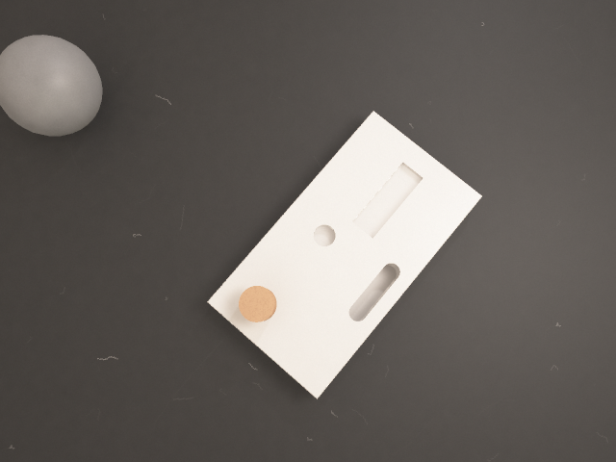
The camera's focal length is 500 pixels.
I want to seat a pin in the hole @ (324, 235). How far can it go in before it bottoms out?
0.6 centimetres.
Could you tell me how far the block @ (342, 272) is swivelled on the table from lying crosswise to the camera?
50°.
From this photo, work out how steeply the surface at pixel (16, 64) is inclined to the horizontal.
7°.
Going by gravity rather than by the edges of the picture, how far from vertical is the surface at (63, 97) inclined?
38°.
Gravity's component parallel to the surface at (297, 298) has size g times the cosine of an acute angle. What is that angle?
90°.
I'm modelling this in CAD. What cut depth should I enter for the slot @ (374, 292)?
1.6 centimetres.
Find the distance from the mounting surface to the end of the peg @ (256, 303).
1.6 centimetres.
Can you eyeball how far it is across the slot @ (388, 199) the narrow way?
1.8 centimetres.
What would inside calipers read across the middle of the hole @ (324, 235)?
1.5 centimetres.
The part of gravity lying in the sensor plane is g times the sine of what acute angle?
9°.
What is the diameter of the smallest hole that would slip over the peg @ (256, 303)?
2.3 centimetres.
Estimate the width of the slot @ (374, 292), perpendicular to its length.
1.2 centimetres.
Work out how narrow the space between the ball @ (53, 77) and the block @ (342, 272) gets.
14.6 centimetres.
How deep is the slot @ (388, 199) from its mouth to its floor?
0.4 centimetres.
